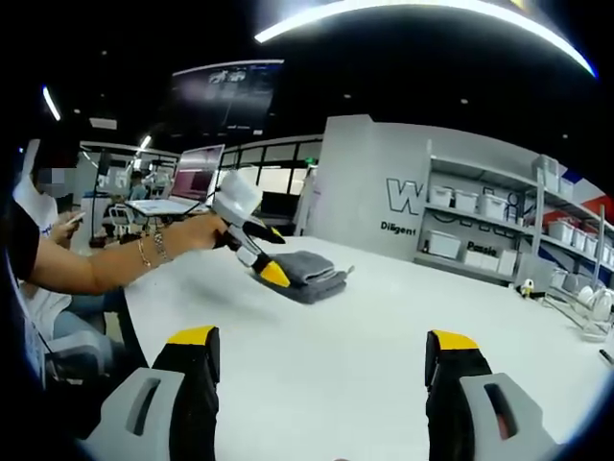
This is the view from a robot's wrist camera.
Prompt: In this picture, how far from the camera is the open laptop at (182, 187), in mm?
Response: 717

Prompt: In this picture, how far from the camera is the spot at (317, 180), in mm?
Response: 3120

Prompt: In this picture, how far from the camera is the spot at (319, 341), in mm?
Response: 278

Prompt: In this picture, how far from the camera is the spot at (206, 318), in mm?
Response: 265

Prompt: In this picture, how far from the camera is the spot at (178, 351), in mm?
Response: 71

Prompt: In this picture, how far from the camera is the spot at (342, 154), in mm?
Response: 2963

